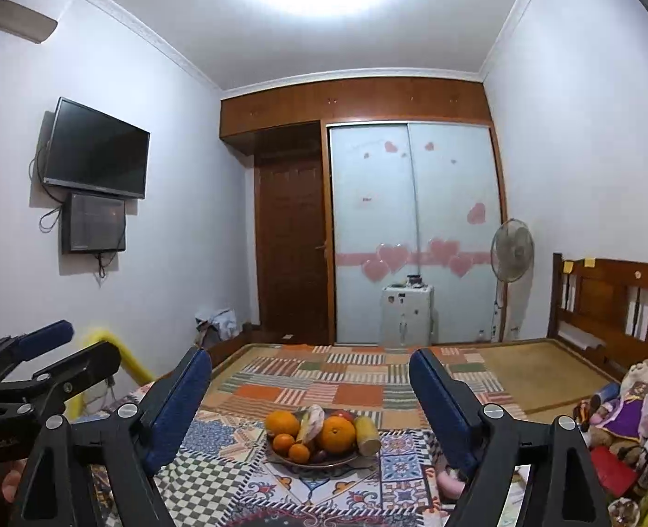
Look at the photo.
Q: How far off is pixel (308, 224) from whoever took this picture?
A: 3.02 metres.
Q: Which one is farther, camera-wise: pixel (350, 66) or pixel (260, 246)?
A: Pixel (260, 246).
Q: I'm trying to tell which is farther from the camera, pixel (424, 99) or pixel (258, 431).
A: Pixel (424, 99).
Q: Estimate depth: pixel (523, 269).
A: 1.63 metres.
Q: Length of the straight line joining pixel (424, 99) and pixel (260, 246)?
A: 2.26 metres.
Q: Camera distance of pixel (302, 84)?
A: 2.32 metres.
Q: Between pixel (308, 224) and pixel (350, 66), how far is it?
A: 1.68 metres.
